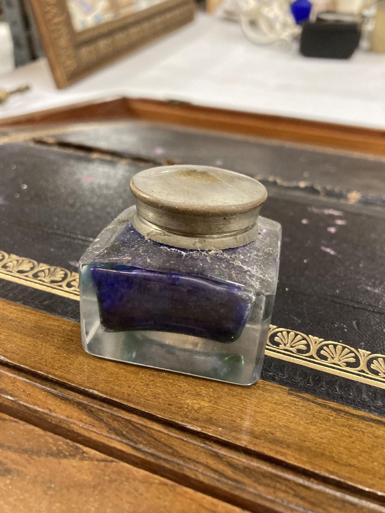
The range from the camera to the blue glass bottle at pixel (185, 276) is 17.0 cm.
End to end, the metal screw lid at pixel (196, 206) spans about 3.3 cm.
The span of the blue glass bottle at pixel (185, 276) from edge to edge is 5.2 cm.
